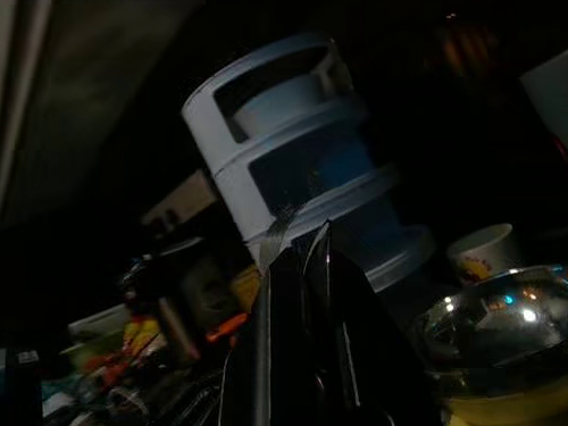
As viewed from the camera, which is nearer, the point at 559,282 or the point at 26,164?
the point at 559,282

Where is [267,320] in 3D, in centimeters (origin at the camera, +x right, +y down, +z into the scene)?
(-0.3, 1.8, 7.9)

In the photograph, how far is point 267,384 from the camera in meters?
0.069

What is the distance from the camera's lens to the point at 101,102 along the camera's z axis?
1.020 meters

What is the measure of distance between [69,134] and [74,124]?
1.87 inches

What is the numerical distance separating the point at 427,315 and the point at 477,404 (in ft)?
0.400

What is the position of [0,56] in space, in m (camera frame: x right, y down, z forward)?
(-0.488, -0.270, 0.754)

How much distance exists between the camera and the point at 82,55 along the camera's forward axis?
2.696 ft

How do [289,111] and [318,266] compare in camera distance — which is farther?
[289,111]

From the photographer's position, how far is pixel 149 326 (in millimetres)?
1196

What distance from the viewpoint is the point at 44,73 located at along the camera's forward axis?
809mm

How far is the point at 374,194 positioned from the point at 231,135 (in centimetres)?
20.1

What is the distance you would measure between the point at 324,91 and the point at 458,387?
429 millimetres

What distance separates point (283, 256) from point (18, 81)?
90.5 centimetres

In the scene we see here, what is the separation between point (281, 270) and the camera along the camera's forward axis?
0.092 m

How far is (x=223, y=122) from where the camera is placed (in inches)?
23.65

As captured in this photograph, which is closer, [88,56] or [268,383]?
[268,383]

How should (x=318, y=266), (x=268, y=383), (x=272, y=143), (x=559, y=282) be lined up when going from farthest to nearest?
(x=272, y=143)
(x=559, y=282)
(x=318, y=266)
(x=268, y=383)

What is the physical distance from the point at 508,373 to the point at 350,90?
1.473 ft

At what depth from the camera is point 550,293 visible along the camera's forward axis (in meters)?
0.386

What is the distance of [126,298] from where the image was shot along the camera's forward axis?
0.847 metres

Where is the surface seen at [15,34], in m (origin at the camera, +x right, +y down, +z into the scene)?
(-0.444, -0.294, 0.722)

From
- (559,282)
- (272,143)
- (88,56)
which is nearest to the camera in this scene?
(559,282)
